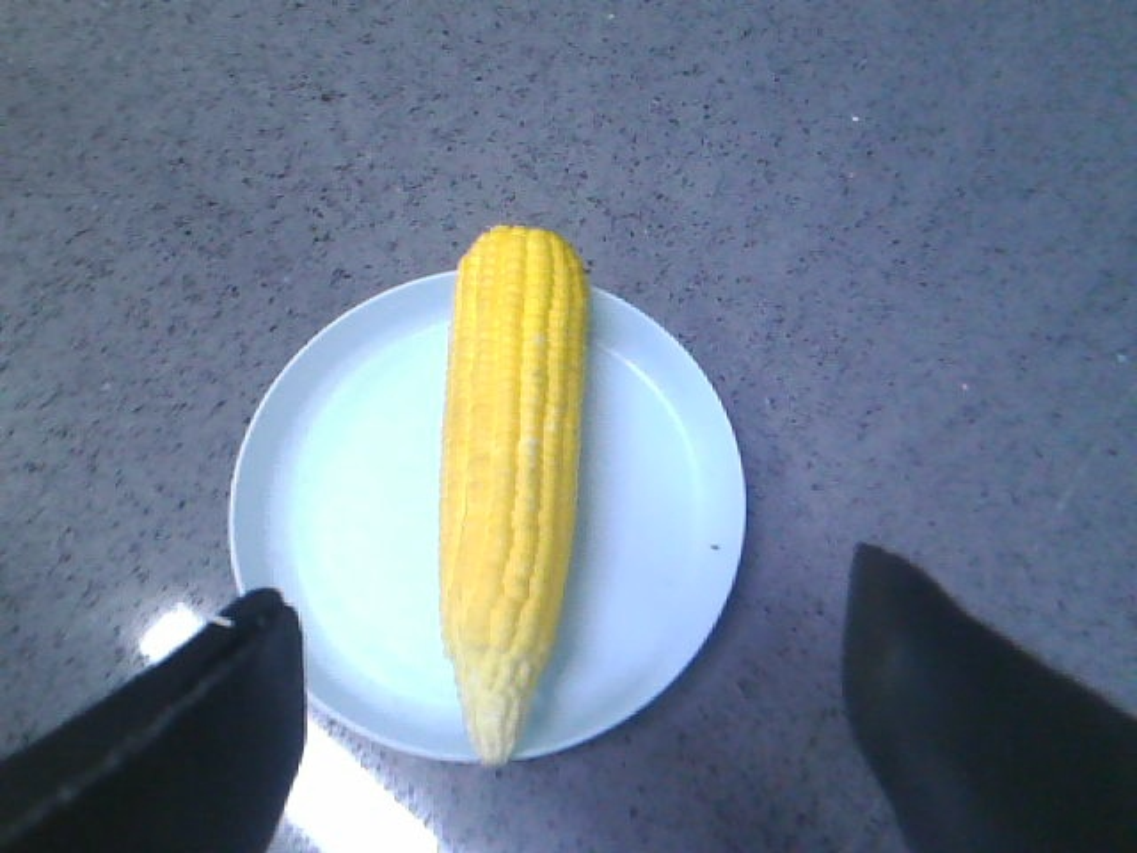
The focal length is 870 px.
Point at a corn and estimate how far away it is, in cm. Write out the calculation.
Location: (516, 374)
Edges: (490, 763), (525, 227)
Size in the image = √((525 − 490)² + (763 − 227)²) = 537 px
Actual size ≈ 17.7 cm
Depth = focal length × actual size ÷ size in the image = 870 × 17.7 ÷ 537 = 28.7 cm
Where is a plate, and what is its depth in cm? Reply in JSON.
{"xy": [333, 502], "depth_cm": 33.0}
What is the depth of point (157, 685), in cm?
8.8
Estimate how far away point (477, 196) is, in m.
0.385
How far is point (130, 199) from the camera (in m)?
0.382
